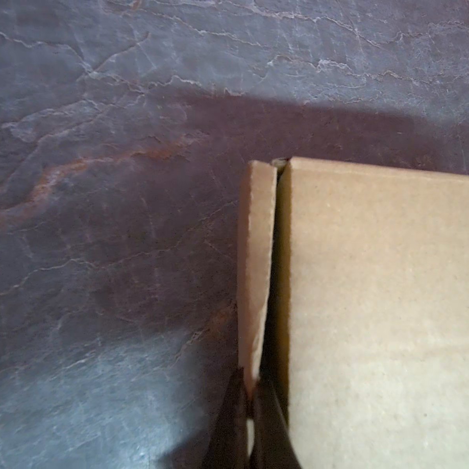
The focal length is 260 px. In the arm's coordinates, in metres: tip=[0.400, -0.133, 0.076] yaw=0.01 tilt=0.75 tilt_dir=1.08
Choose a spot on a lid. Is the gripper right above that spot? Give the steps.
Lid: pixel (445, 304)
Going straight down, the gripper lands at: (199, 346)
Offset right in the image ≈ 0.079 m
Offset up in the image ≈ 0.025 m
Image right, in the arm's axes = (cos(yaw), sin(yaw)) = (cos(0.01), sin(0.01)) = (1.000, 0.010)
Image up, in the arm's axes = (-sin(yaw), cos(yaw)) = (-0.010, 1.000)
Move = offset right × image right + offset up × image up = 0.079 × (1.000, 0.010) + 0.025 × (-0.010, 1.000) = (0.079, 0.026) m
Target = tip + move = (0.400, -0.133) + (0.079, 0.026) = (0.479, -0.107) m
Distance to move = √(0.079² + 0.026²) = 0.083 m
Lined up (within 0.02 m)? 0.083 ≥ 0.02, so no
